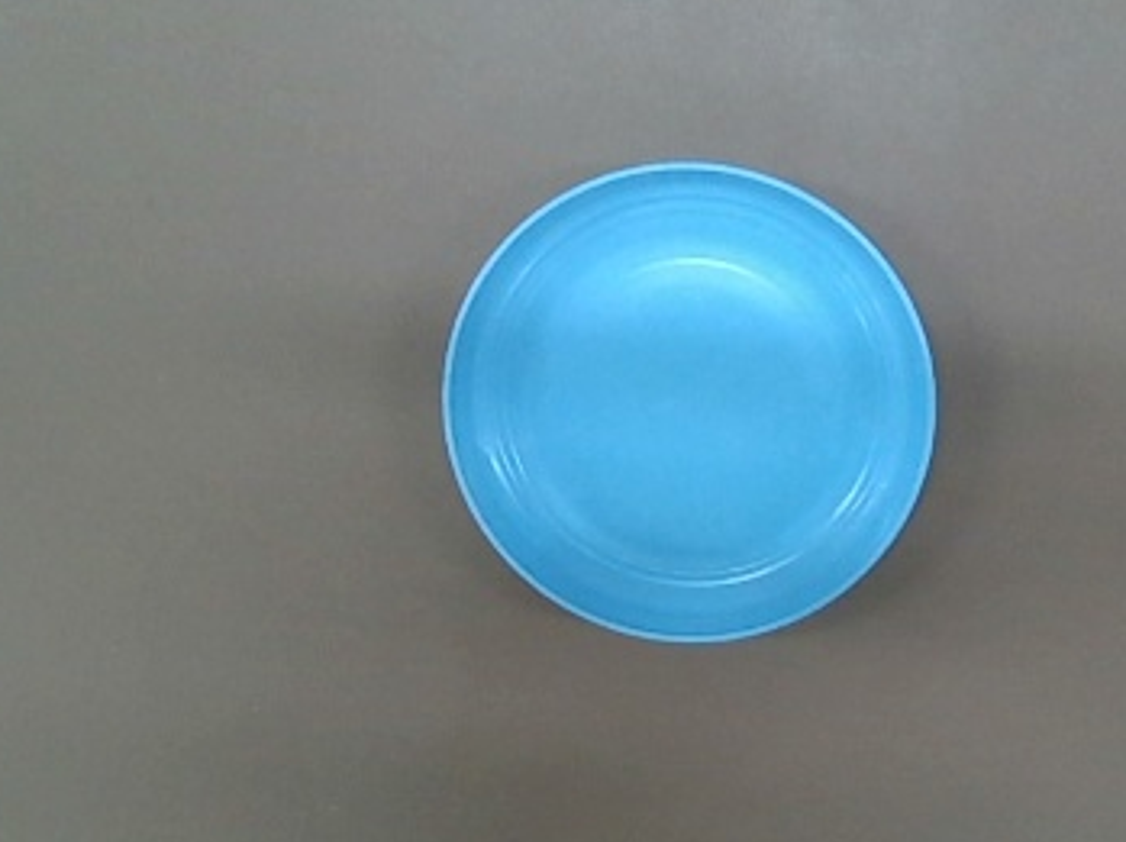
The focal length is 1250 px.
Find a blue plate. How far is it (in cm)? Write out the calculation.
Location: (685, 356)
Opposite edges: (517, 230), (860, 572)
Span in the image = sqrt((860 - 517)**2 + (572 - 230)**2) = 484 px
Real span ~ 19.6 cm
Depth = focal length * real span / span in the image = 1250 * 19.6 / 484 = 50.6 cm
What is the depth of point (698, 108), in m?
0.501
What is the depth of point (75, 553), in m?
0.551
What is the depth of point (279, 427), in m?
0.536
